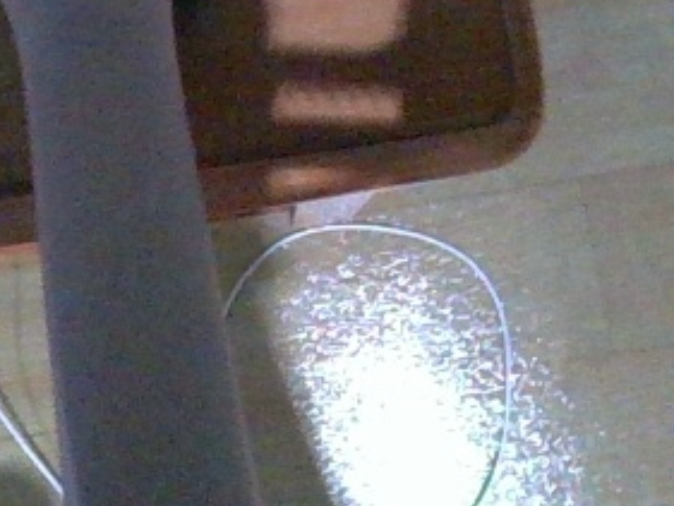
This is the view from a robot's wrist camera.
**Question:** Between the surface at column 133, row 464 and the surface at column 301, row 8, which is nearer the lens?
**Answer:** the surface at column 133, row 464

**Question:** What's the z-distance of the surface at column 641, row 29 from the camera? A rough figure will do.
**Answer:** about 72 centimetres

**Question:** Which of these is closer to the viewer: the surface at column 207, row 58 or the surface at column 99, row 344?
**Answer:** the surface at column 99, row 344

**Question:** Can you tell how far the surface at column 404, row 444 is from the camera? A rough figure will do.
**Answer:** about 69 centimetres

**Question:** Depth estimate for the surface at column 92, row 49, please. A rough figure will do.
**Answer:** about 14 centimetres

